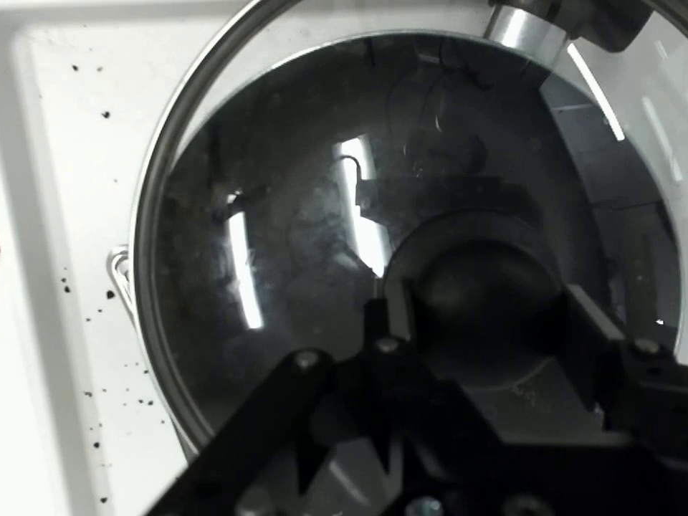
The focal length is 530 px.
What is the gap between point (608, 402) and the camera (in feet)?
0.41

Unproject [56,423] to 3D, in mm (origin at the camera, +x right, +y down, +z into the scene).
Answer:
(-196, 113, 377)

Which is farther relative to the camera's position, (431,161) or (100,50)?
(100,50)

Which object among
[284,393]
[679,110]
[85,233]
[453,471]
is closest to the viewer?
[453,471]

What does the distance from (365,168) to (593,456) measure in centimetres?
13.5

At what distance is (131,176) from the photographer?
34.3 centimetres

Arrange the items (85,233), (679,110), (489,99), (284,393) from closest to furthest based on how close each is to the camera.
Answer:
1. (284,393)
2. (489,99)
3. (679,110)
4. (85,233)

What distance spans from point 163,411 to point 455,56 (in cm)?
31.0

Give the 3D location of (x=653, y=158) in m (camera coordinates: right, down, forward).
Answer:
(0.191, -0.061, 0.311)

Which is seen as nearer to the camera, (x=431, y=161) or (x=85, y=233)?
(x=431, y=161)

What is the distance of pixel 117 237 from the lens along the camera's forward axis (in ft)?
1.16

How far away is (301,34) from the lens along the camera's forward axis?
12.12 inches

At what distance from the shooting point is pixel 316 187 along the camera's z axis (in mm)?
203

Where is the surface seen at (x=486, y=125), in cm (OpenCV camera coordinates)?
(5.4, -5.0, 19.7)

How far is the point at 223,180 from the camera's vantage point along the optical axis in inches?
8.13

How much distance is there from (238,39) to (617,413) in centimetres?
17.8

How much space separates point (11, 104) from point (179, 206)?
0.20 meters

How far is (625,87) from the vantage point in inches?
11.91

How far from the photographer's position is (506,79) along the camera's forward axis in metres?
0.19

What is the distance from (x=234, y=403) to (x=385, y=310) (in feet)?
0.33

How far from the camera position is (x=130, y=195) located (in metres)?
0.35

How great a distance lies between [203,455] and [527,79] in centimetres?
17.0

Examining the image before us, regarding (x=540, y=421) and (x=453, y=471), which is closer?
(x=453, y=471)
